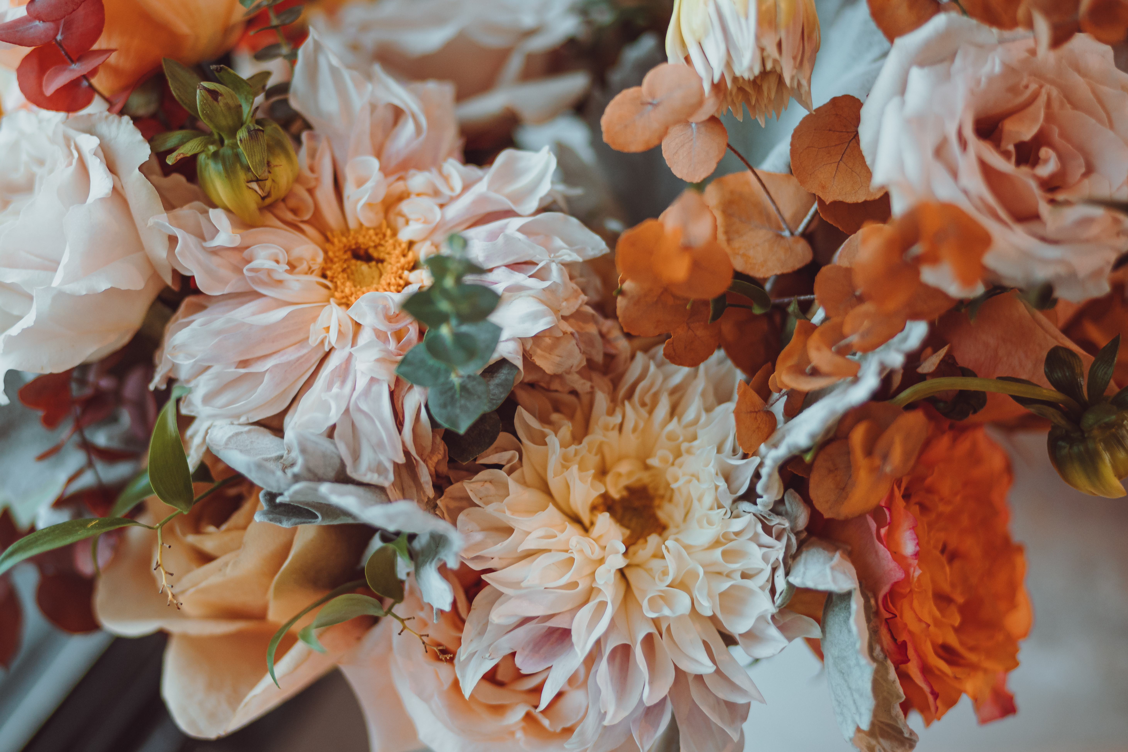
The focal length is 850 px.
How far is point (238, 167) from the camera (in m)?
0.224
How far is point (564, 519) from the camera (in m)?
0.228
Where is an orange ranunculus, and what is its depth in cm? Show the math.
Position in the image: (955, 577)
Opposite edges: (953, 428), (955, 701)
Size in pixels = sqrt((955 - 953)^2 + (701 - 428)^2) = 273 px
Actual size: about 7.8 cm
Depth = focal length * actual size / size in pixels = 850 * 7.8 / 273 = 24.3 cm
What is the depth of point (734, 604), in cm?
22.2
